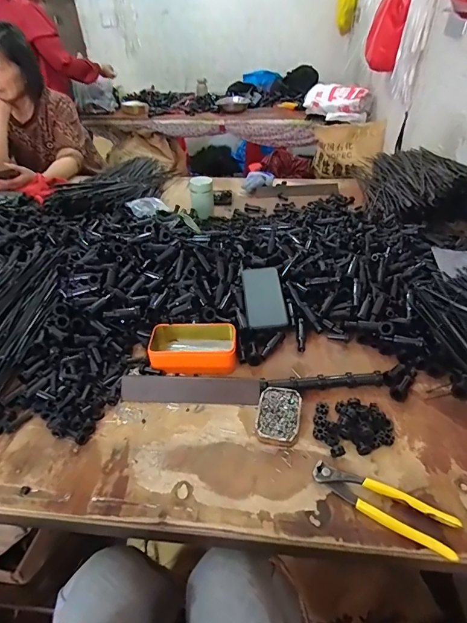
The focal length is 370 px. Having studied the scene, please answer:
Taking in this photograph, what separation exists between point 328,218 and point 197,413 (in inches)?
24.61

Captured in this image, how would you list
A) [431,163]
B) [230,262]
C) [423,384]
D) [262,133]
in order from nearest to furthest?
1. [423,384]
2. [230,262]
3. [431,163]
4. [262,133]

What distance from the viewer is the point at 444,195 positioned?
3.041 feet

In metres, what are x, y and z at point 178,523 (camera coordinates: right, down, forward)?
(-0.065, 0.252, 0.438)

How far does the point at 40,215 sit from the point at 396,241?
3.029ft

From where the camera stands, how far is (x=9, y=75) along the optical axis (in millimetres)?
1283

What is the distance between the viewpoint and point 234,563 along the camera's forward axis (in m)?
0.46

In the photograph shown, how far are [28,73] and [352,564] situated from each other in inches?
73.58

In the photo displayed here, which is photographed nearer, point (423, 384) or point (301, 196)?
point (423, 384)

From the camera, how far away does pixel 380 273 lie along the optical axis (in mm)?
725

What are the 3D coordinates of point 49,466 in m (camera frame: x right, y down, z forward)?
(-0.249, 0.211, 0.500)

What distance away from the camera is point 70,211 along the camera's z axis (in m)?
1.02

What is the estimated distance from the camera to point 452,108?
111.8 centimetres

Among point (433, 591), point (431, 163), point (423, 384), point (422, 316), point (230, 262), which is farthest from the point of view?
point (431, 163)

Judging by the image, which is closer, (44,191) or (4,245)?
(4,245)

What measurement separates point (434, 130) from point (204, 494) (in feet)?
4.42

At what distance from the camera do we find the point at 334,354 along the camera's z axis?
64.2 centimetres

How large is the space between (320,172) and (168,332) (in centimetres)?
164.9

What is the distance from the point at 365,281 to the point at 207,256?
33.6cm

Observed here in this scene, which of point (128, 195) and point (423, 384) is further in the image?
point (128, 195)

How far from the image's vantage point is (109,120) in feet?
7.54

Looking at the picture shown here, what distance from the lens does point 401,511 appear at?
0.44 meters

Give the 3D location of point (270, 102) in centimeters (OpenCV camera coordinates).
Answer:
(22.5, -128.6, 226.7)
